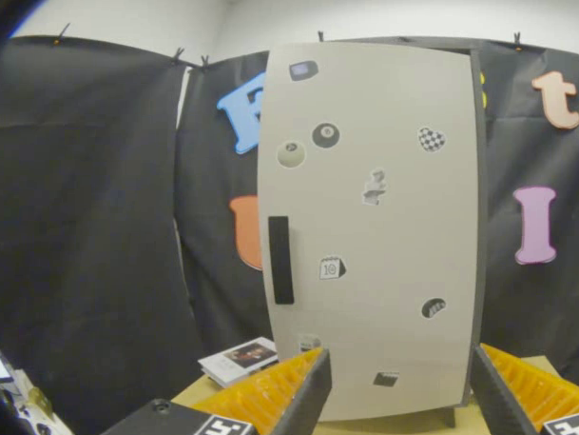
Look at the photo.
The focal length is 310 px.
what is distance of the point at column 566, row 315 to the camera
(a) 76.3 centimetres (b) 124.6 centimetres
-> (a) 76.3 centimetres
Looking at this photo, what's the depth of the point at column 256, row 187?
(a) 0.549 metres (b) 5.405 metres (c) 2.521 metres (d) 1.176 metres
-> (d) 1.176 metres
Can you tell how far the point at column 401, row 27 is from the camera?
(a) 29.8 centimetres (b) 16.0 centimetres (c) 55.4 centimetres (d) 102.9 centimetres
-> (d) 102.9 centimetres
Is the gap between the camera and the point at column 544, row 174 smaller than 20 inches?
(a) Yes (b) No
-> (b) No
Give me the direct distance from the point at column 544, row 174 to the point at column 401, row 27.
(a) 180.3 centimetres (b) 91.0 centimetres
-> (b) 91.0 centimetres
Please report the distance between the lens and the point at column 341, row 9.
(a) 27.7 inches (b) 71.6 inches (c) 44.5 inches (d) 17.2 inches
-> (c) 44.5 inches
